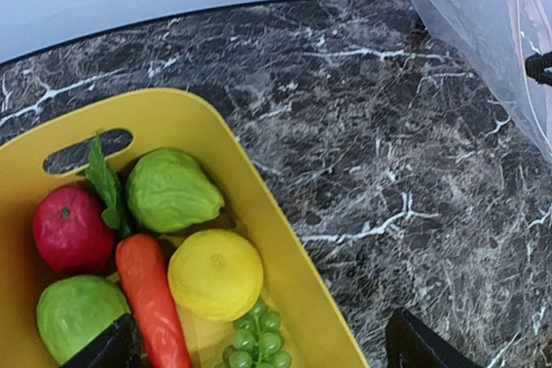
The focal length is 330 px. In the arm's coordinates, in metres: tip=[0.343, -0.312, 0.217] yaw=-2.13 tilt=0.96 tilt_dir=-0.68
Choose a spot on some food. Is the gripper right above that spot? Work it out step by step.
Food: pixel (171, 195)
Going straight down, the gripper lands at: (228, 333)
Gap right in the image ≈ -0.049 m
Gap up in the image ≈ 0.101 m
Image right, in the arm's axes = (cos(yaw), sin(yaw)) = (cos(-2.13), sin(-2.13)) = (-0.531, -0.848)
Image up, in the arm's axes = (-sin(yaw), cos(yaw)) = (0.848, -0.531)
Move = gap right · image right + gap up · image up = -0.049 · (-0.531, -0.848) + 0.101 · (0.848, -0.531) = (0.112, -0.012) m
New position = tip + move = (0.343, -0.312) + (0.112, -0.012) = (0.455, -0.324) m
Length of the move = √(0.112² + (-0.012)²) = 0.113 m
Lined up (within 0.02 m)? 0.113 ≥ 0.02, so no
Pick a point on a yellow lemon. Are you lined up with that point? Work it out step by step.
Yellow lemon: pixel (214, 268)
Going straight down, the gripper lands at: (228, 333)
Gap right in the image ≈ -0.014 m
Gap up in the image ≈ 0.045 m
Image right, in the arm's axes = (cos(yaw), sin(yaw)) = (cos(-2.13), sin(-2.13)) = (-0.531, -0.848)
Image up, in the arm's axes = (-sin(yaw), cos(yaw)) = (0.848, -0.531)
Move = gap right · image right + gap up · image up = -0.014 · (-0.531, -0.848) + 0.045 · (0.848, -0.531) = (0.046, -0.012) m
New position = tip + move = (0.343, -0.312) + (0.046, -0.012) = (0.389, -0.324) m
Length of the move = √(0.046² + (-0.012)²) = 0.048 m
Lined up (within 0.02 m)? 0.048 ≥ 0.02, so no
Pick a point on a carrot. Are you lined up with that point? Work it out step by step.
Carrot: pixel (141, 265)
Going straight down, the gripper lands at: (228, 333)
Gap right in the image ≈ -0.072 m
Gap up in the image ≈ 0.049 m
Image right, in the arm's axes = (cos(yaw), sin(yaw)) = (cos(-2.13), sin(-2.13)) = (-0.531, -0.848)
Image up, in the arm's axes = (-sin(yaw), cos(yaw)) = (0.848, -0.531)
Move = gap right · image right + gap up · image up = -0.072 · (-0.531, -0.848) + 0.049 · (0.848, -0.531) = (0.080, 0.035) m
New position = tip + move = (0.343, -0.312) + (0.080, 0.035) = (0.423, -0.277) m
Length of the move = √(0.080² + 0.035²) = 0.087 m
Lined up (within 0.02 m)? 0.087 ≥ 0.02, so no
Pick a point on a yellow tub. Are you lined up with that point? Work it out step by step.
Yellow tub: pixel (7, 275)
Going straight down, the gripper lands at: (228, 333)
Gap right in the image ≈ -0.172 m
Gap up in the image ≈ 0.020 m
Image right, in the arm's axes = (cos(yaw), sin(yaw)) = (cos(-2.13), sin(-2.13)) = (-0.531, -0.848)
Image up, in the arm's axes = (-sin(yaw), cos(yaw)) = (0.848, -0.531)
Move = gap right · image right + gap up · image up = -0.172 · (-0.531, -0.848) + 0.020 · (0.848, -0.531) = (0.108, 0.135) m
New position = tip + move = (0.343, -0.312) + (0.108, 0.135) = (0.451, -0.177) m
Length of the move = √(0.108² + 0.135²) = 0.173 m
Lined up (within 0.02 m)? 0.173 ≥ 0.02, so no
